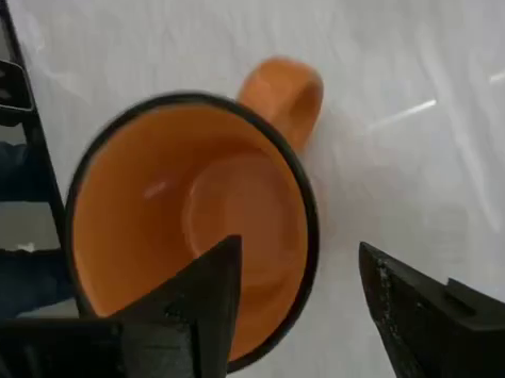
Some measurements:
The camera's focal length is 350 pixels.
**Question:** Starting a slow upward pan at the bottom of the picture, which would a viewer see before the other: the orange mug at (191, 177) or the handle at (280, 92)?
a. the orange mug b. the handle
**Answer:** a

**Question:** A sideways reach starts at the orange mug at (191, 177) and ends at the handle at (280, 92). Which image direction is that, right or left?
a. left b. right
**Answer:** b

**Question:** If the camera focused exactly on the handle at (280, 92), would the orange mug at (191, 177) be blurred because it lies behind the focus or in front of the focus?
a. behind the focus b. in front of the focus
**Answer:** a

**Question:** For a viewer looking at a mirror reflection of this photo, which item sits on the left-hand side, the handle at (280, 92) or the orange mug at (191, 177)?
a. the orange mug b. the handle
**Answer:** b

